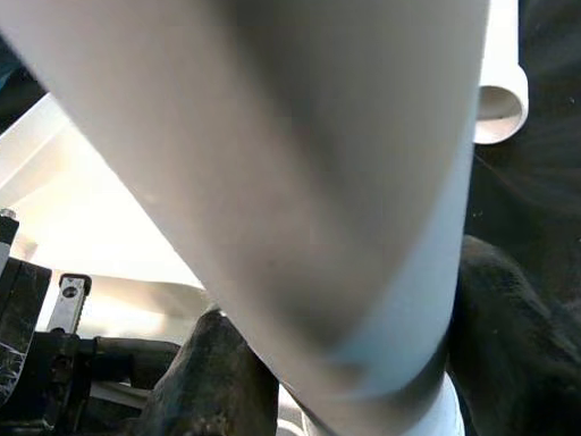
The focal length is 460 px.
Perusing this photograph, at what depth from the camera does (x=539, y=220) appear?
27.5cm

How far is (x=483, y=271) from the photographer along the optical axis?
0.067 m

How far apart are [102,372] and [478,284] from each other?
0.563ft

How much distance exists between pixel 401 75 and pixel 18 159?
0.346m

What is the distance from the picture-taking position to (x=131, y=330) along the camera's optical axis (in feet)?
0.823

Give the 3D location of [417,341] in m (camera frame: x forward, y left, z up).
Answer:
(0.062, -0.017, -0.017)

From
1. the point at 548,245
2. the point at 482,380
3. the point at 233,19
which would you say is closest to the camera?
the point at 233,19

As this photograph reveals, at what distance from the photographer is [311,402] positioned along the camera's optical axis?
0.070 metres

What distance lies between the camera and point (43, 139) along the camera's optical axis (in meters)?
0.345

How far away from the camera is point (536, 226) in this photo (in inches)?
10.72

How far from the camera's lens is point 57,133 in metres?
0.352

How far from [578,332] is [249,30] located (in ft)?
0.178

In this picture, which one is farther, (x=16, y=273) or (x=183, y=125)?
(x=16, y=273)

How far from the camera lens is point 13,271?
0.450 ft

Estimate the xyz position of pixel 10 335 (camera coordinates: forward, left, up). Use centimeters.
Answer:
(12.8, 7.7, -3.2)

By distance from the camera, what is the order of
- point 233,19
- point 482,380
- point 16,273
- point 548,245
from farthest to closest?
point 548,245
point 16,273
point 482,380
point 233,19

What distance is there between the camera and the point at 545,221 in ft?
0.898

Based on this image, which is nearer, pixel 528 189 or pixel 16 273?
pixel 16 273

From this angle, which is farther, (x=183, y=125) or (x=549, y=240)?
(x=549, y=240)

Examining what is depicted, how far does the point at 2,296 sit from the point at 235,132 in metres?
0.114

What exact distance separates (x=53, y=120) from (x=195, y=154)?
356mm

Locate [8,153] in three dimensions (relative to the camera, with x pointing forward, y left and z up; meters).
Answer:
(0.325, 0.195, 0.045)

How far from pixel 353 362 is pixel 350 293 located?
0.48 inches
